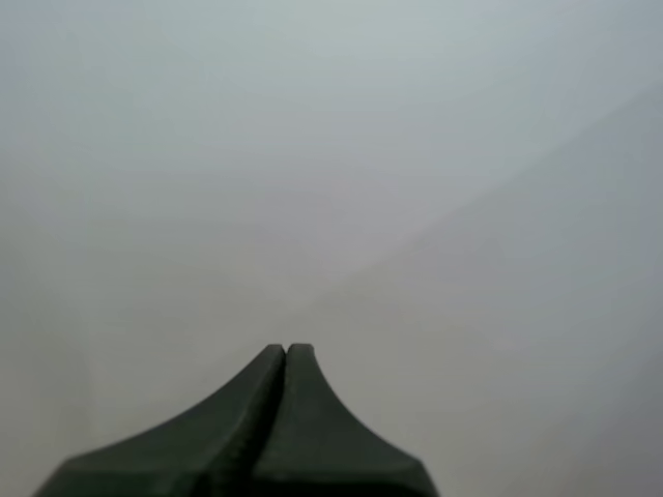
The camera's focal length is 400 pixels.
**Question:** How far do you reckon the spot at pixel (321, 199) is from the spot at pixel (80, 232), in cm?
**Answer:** 19.8

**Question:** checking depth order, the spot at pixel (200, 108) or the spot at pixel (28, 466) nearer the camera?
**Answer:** spot at pixel (200, 108)

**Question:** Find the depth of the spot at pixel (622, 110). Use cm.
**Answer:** 30.4

